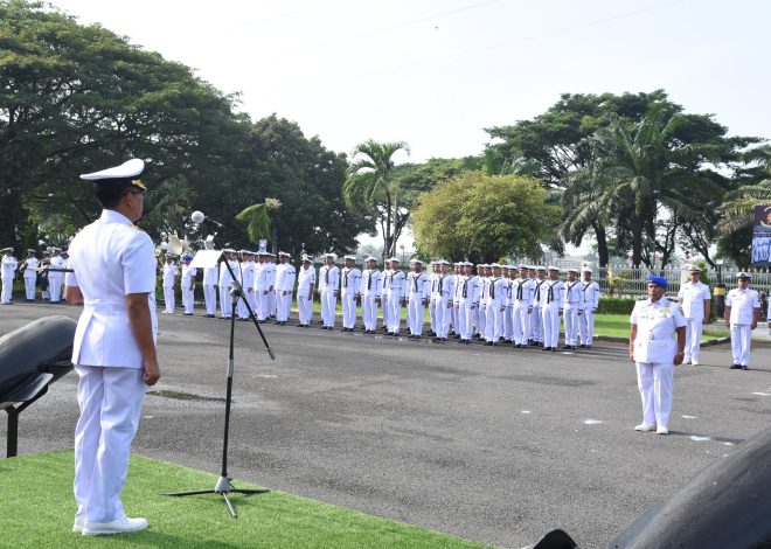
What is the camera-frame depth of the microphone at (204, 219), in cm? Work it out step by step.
Edges: (190, 219), (222, 224)
True size across the view ~ 20.2 cm
Size in pixels = sqrt((222 - 190)**2 + (224 - 219)**2) = 32 px
Focal length ~ 830 px
Depth = focal length * true size / size in pixels = 830 * 20.2 / 32 = 523.9 cm
